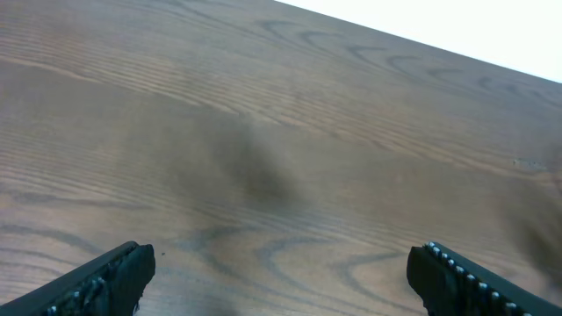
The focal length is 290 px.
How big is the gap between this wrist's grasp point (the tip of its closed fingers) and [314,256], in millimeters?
313

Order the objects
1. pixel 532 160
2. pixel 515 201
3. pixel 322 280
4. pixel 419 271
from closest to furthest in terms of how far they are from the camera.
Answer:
pixel 419 271 → pixel 322 280 → pixel 515 201 → pixel 532 160

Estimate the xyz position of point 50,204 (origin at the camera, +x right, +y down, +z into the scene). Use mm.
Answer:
(-286, 57, 347)

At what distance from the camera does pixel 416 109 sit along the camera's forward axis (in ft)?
1.897

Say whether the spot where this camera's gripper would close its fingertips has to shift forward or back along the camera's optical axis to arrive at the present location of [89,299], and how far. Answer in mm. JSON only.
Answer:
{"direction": "back", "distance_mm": 25}

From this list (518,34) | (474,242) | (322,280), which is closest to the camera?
(322,280)

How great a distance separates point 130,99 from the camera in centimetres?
44.3

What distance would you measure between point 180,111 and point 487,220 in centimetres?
54.4

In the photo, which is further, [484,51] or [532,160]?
[484,51]

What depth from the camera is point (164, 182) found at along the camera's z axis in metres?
0.392

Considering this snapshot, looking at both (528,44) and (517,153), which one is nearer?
(517,153)

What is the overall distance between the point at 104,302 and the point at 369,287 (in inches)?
14.69

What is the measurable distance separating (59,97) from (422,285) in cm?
51.4

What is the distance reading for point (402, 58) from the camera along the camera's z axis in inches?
25.60

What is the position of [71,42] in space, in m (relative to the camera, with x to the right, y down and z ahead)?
(-0.353, -0.193, 0.470)

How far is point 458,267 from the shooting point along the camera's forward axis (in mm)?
76

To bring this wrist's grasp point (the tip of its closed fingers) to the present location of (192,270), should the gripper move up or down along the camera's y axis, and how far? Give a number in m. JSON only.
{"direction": "down", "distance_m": 0.104}

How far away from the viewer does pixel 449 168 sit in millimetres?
521

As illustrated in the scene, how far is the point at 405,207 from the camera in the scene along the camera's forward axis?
1.504 feet

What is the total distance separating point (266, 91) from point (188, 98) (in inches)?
5.31

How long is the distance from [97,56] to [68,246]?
0.310 meters

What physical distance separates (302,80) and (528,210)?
0.477 m

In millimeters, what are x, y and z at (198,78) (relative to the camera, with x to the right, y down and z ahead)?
(-147, -138, 491)

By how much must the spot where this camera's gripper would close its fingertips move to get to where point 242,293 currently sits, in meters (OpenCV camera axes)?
(-0.048, 0.132, 0.252)

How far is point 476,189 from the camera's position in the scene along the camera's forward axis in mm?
511

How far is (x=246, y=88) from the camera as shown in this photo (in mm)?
504

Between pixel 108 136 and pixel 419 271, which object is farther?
pixel 108 136
